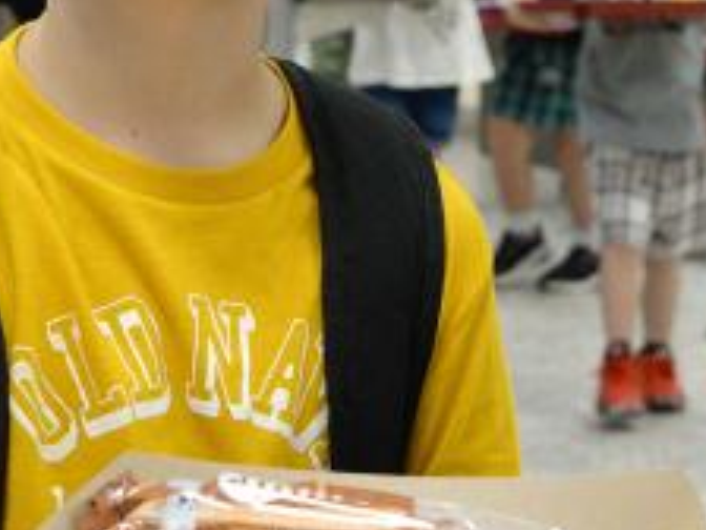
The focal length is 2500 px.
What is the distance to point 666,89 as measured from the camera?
14.6 feet

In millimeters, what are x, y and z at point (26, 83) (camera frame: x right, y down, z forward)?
(-175, -97, 1355)

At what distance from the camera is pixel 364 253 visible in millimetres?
1326

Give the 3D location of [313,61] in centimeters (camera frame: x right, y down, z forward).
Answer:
(-10, -49, 604)

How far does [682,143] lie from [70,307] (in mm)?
3254

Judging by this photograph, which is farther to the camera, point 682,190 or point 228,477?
point 682,190

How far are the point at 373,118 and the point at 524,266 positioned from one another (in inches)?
176

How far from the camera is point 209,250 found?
133 cm

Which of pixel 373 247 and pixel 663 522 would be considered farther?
pixel 373 247

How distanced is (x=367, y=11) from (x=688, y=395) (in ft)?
3.20

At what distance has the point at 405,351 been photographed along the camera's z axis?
1336 millimetres

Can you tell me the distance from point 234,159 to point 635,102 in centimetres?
316

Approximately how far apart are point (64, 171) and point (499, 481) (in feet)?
1.33

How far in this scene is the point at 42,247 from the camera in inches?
50.9

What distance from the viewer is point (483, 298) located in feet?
4.52

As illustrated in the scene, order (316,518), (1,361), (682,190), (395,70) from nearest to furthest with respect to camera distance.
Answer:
(316,518), (1,361), (682,190), (395,70)

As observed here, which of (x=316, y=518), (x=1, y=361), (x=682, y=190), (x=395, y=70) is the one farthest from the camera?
(x=395, y=70)

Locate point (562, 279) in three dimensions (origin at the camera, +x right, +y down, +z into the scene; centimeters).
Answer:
(48, 3, 578)

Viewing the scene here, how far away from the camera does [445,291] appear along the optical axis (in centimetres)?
135

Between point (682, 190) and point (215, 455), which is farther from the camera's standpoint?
point (682, 190)

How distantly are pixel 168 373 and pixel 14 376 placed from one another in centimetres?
8

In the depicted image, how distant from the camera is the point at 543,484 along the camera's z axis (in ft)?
3.27

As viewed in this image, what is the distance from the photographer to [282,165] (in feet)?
4.46
